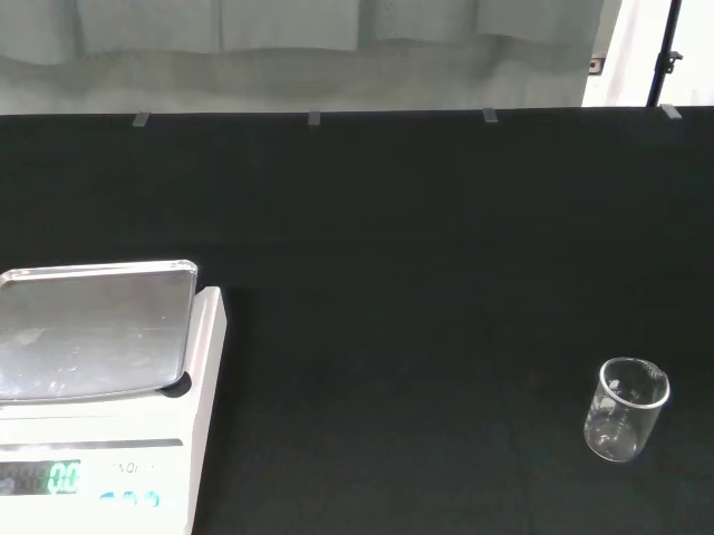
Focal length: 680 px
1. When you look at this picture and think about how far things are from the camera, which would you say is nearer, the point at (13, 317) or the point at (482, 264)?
the point at (13, 317)
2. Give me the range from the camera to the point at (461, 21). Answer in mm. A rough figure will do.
1153 millimeters
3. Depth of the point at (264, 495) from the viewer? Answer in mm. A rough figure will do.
560 millimeters
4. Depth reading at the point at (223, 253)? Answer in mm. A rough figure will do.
800 millimeters
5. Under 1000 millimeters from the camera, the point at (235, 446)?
yes
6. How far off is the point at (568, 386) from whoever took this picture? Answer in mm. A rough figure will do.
649 millimeters
